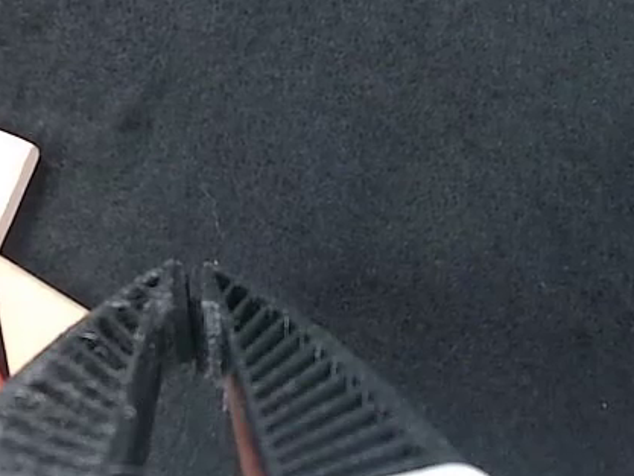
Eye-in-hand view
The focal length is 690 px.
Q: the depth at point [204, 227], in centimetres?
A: approx. 17.0 centimetres
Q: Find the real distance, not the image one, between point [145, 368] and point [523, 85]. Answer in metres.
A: approx. 0.134 metres
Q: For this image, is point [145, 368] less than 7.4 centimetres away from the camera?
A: no
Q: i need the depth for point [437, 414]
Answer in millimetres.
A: approx. 177 millimetres
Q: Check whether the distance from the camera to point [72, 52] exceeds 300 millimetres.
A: no
